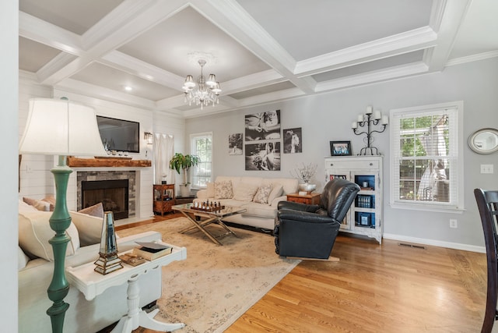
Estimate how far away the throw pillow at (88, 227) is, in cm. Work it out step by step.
Opposite edges: (80, 213), (80, 247)
Real size ≈ 24.7 cm
Size in pixels = 247 - 213 = 34 px
Focal length ≈ 230 px
Distance from the camera = focal length · real size / size in pixels = 230 · 24.7 / 34 = 167.1 cm
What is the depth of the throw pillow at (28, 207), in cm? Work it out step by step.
Opposite edges: (18, 210), (37, 210)
Real size ≈ 15.7 cm
Size in pixels = 37 - 18 = 19 px
Distance from the camera = focal length · real size / size in pixels = 230 · 15.7 / 19 = 190.1 cm
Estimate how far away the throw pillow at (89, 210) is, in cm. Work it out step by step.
Opposite edges: (78, 212), (102, 203)
Real size ≈ 24.2 cm
Size in pixels = √((102 - 78)² + (212 - 203)²) = 26 px
Distance from the camera = focal length · real size / size in pixels = 230 · 24.2 / 26 = 214.1 cm
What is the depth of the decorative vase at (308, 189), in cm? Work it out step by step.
Opposite edges: (298, 188), (316, 187)
Real size ≈ 33.4 cm
Size in pixels = √((316 - 298)² + (188 - 187)²) = 18 px
Distance from the camera = focal length · real size / size in pixels = 230 · 33.4 / 18 = 426.8 cm
